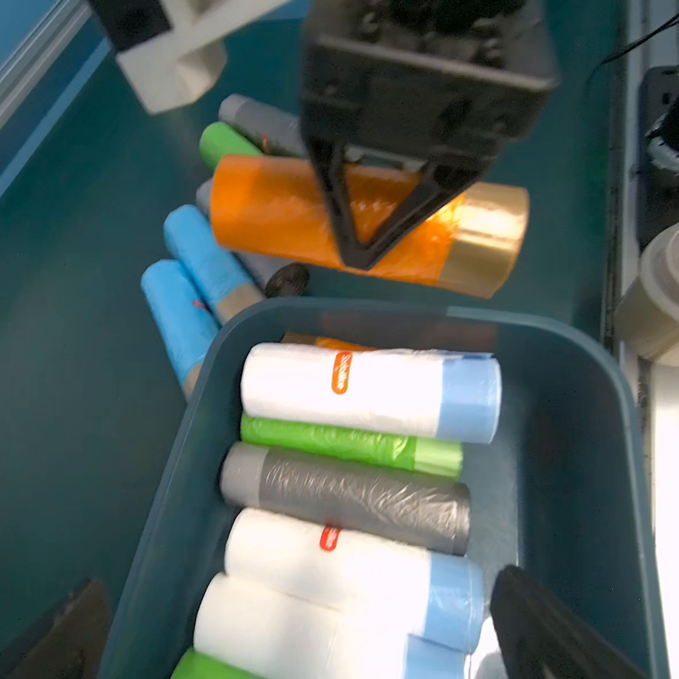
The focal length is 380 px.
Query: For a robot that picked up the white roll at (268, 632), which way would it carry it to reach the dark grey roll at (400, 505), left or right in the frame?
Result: right
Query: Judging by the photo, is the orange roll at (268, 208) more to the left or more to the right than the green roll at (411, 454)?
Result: left
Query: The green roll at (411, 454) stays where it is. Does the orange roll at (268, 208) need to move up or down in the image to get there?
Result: down
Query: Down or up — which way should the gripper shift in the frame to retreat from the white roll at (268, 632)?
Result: up
